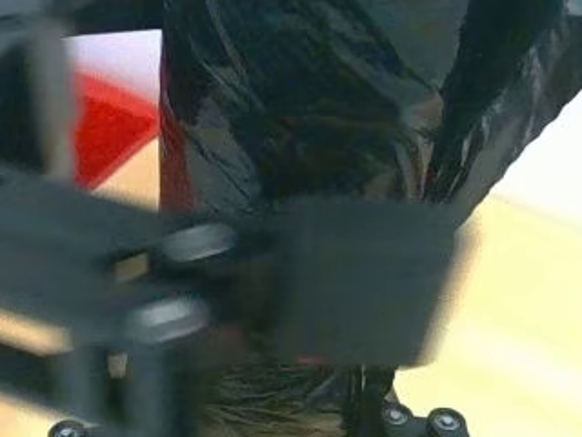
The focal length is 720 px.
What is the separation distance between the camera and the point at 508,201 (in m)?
0.31

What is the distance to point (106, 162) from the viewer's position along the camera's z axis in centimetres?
36.1

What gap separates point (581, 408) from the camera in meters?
0.31

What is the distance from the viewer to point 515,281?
329 mm

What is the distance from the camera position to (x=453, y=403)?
314mm

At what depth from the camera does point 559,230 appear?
30.4 centimetres

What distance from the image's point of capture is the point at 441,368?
32.8cm

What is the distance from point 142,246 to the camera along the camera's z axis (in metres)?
0.08

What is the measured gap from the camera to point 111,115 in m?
0.35
